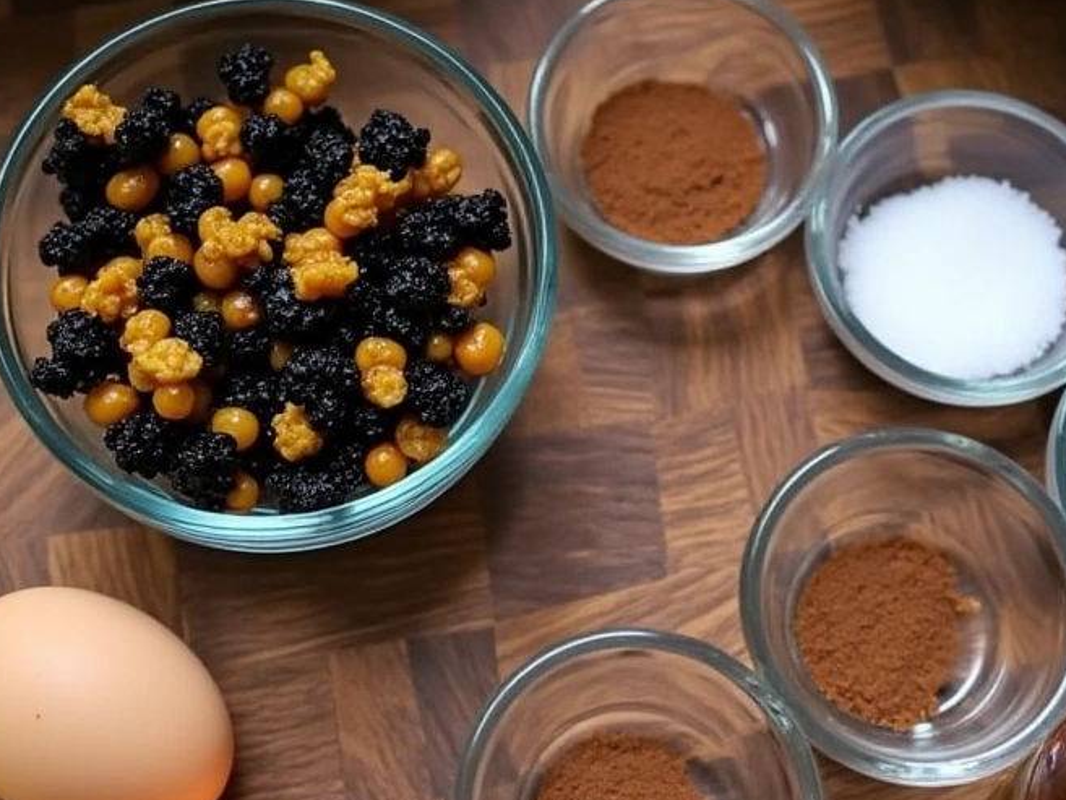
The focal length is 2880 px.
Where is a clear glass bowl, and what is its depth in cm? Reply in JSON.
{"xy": [357, 90], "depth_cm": 58.0}
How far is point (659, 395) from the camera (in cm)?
57.7
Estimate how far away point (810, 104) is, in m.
0.588
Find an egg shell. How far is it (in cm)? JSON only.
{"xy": [85, 714], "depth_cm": 52.2}
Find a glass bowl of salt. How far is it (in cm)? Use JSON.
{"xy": [971, 247], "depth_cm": 58.1}
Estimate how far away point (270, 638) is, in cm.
56.3
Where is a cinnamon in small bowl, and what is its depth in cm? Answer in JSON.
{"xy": [919, 607], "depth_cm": 56.4}
